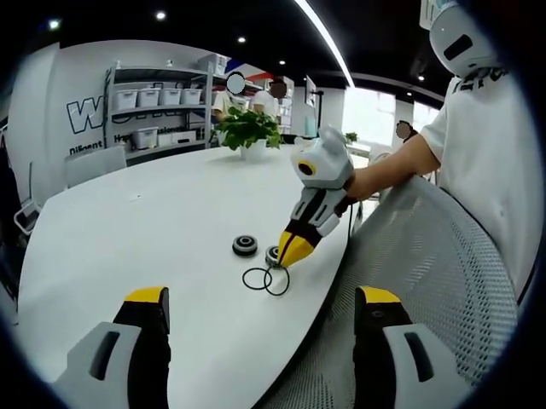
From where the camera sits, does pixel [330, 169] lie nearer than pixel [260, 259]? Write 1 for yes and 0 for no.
1
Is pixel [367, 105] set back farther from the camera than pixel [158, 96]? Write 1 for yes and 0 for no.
1
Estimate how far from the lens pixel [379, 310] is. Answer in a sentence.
Relative to the camera, pixel [379, 310] sits at a depth of 7 centimeters.
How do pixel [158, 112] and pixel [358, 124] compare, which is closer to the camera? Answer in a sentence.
Comparing pixel [158, 112] with pixel [358, 124], the nearer to the camera is pixel [158, 112].
